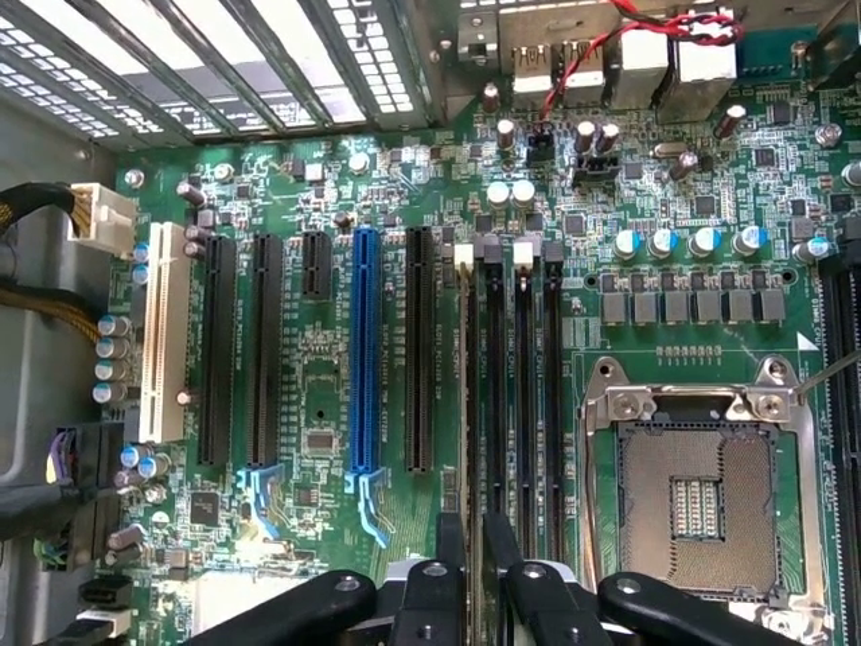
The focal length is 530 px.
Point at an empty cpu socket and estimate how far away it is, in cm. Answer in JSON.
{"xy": [701, 505], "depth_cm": 18.0}
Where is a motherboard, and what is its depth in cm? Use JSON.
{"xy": [310, 404], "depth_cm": 20.7}
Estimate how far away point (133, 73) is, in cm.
17.5
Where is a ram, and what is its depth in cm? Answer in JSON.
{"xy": [463, 444], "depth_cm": 19.2}
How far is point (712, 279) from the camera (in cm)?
18.7
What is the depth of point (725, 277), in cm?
18.6
